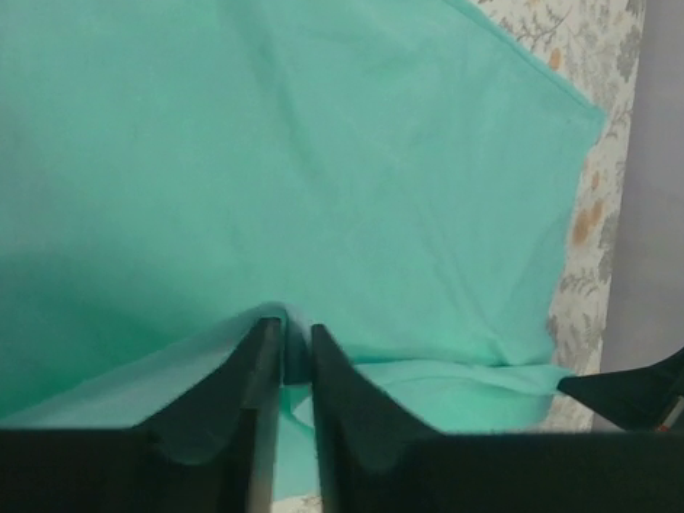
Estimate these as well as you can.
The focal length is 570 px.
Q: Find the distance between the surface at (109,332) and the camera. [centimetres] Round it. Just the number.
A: 25
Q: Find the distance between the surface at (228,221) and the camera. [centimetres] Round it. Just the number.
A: 29
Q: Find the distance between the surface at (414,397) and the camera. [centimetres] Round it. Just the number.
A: 44
